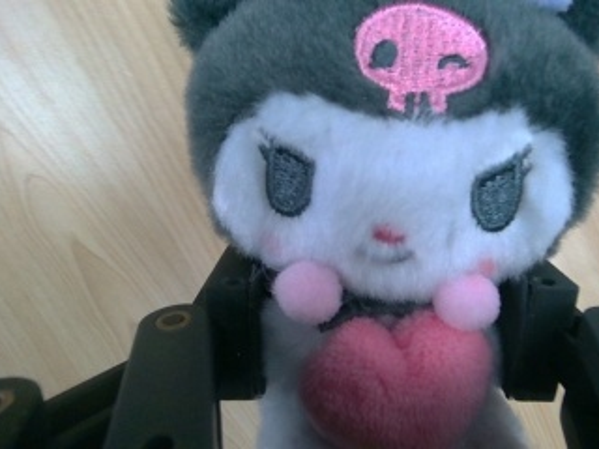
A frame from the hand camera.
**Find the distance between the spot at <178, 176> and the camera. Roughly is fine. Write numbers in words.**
twenty-three centimetres

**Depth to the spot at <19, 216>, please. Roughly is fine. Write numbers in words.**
twenty-four centimetres

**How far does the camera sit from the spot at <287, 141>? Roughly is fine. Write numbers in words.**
six centimetres

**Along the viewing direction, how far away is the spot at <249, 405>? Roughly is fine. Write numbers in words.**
twenty-five centimetres

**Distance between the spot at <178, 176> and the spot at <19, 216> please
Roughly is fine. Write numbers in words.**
nine centimetres

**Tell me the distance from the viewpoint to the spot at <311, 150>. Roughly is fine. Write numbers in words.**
six centimetres

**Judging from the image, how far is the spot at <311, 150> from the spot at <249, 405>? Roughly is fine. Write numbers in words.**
twenty-three centimetres

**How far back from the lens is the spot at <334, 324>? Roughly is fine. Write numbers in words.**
seven centimetres

